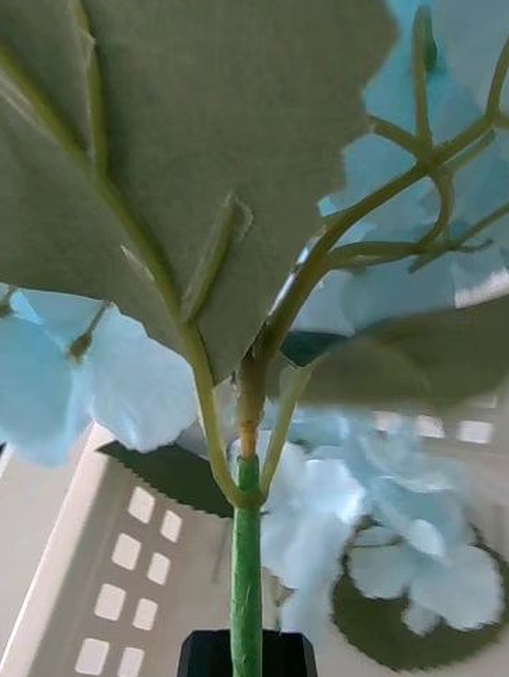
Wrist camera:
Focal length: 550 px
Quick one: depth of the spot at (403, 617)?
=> Close to 11.0 in.
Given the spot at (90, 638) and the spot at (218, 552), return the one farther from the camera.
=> The spot at (218, 552) is further away.
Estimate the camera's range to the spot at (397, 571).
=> It's 10.2 in away.
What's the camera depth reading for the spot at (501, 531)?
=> Its depth is about 11.8 in.
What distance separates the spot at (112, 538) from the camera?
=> It's roughly 10.8 in from the lens.
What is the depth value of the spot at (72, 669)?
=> 9.6 in or so.
